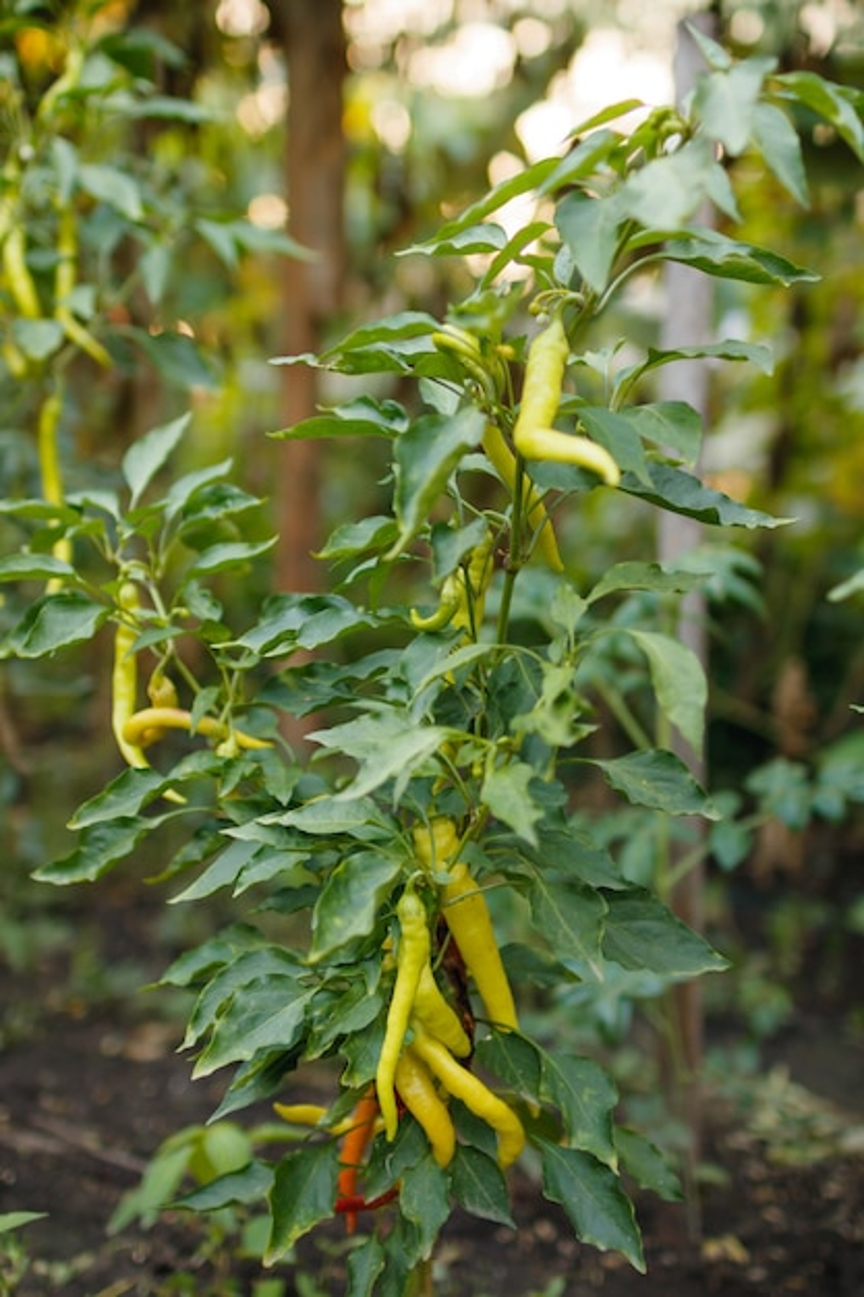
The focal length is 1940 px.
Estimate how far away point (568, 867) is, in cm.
95.6
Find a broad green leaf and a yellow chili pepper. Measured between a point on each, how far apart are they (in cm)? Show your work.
Broad green leaf: pixel (695, 500), depth ~ 94.0 cm
Yellow chili pepper: pixel (400, 1001), depth ~ 91.5 cm
Offset in the image plane ~ 27.8 cm
Depth offset = 94.0 - 91.5 = 2.5 cm
Straight-line distance = sqrt(offset in the image plane**2 + depth offset**2) = sqrt(27.8**2 + 2.5**2) = 27.9 cm
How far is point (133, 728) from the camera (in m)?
1.079
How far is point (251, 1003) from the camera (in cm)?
96.8
